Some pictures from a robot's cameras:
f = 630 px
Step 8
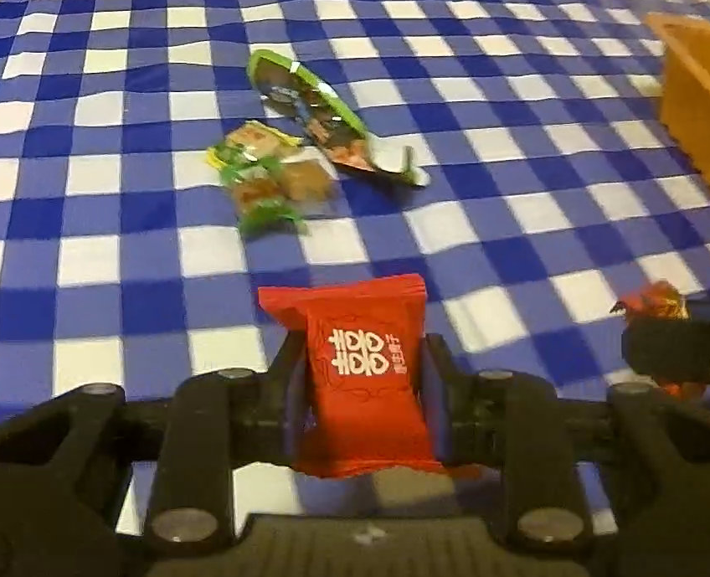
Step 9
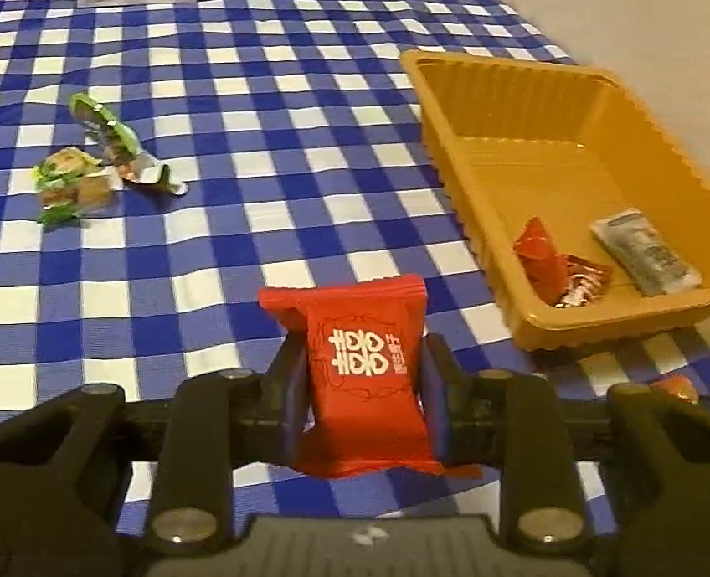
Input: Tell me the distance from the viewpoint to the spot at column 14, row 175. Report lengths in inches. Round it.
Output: It's 15 inches away.
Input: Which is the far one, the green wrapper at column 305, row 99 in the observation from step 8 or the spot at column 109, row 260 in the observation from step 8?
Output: The green wrapper at column 305, row 99 in the observation from step 8 sits farther back.
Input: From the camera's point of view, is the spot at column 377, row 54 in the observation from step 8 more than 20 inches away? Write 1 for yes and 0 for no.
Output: 0
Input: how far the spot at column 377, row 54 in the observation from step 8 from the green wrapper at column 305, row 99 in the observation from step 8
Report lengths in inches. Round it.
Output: That's roughly 4 inches.
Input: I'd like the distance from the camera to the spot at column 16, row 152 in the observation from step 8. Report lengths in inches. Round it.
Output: The camera is 11 inches from the spot at column 16, row 152 in the observation from step 8.
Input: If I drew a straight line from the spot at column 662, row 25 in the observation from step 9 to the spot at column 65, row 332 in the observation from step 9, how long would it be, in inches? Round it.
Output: It comes to 23 inches.
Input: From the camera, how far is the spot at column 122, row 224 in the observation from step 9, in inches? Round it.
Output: The depth is 15 inches.
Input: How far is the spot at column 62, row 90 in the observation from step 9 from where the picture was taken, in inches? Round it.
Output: Its depth is about 18 inches.
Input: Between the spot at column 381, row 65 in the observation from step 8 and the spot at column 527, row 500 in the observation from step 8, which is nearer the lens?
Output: That would be the spot at column 527, row 500 in the observation from step 8.
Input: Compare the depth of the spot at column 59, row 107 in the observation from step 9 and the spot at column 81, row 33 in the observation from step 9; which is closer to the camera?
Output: Closer: the spot at column 59, row 107 in the observation from step 9
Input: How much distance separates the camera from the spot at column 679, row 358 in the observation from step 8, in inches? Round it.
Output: The spot at column 679, row 358 in the observation from step 8 sits about 6 inches away.
